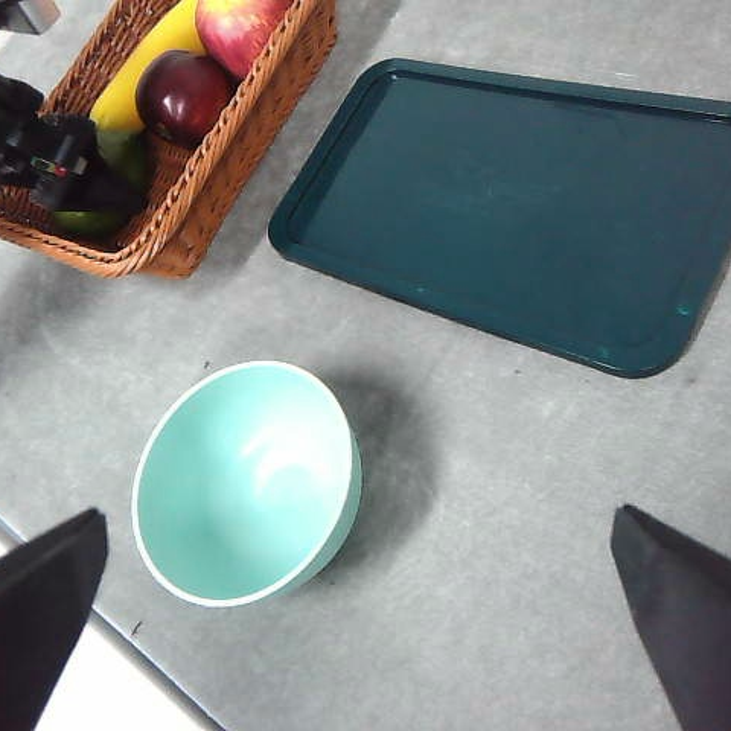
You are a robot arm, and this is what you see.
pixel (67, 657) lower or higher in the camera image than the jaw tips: Lower.
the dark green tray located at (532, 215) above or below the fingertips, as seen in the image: Above.
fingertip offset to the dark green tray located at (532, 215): Right: 9.7 centimeters, then up: 1.0 centimeters, then forward: 28.7 centimeters.
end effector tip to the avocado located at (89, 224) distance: 43.0 centimeters.
